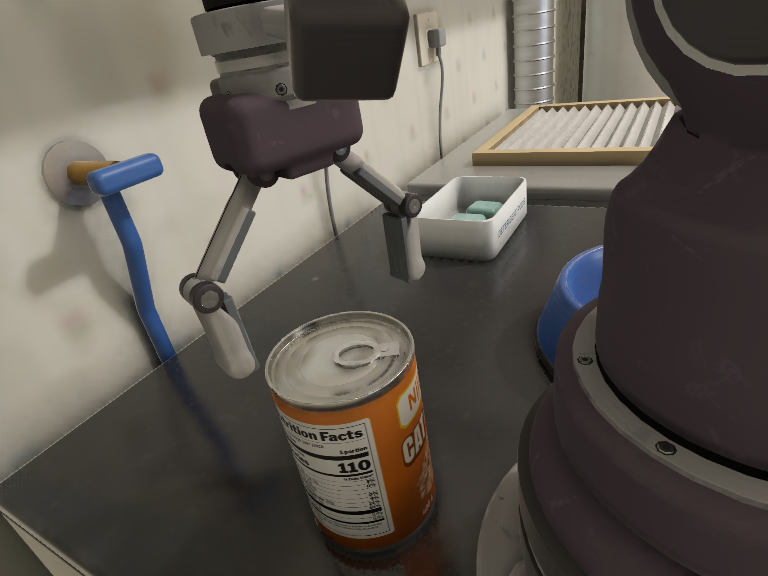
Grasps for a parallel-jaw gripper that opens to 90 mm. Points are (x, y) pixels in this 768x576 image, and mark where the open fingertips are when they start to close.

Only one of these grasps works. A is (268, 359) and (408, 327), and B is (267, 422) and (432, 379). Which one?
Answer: B

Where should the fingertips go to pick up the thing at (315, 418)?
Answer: [[266, 422], [432, 377]]

